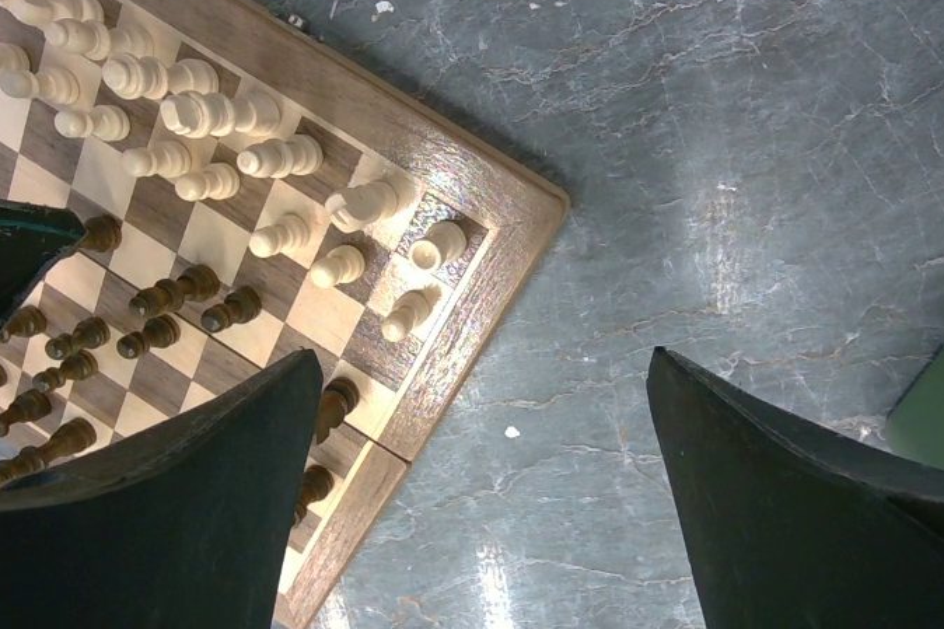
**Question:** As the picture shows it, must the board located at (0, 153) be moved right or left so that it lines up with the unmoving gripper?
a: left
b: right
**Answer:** b

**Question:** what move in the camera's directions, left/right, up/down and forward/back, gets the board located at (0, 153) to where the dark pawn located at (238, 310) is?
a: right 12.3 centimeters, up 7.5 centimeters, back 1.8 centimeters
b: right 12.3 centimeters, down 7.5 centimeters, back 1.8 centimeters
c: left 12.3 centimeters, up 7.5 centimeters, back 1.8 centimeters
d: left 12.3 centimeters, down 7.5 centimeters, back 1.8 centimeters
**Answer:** b

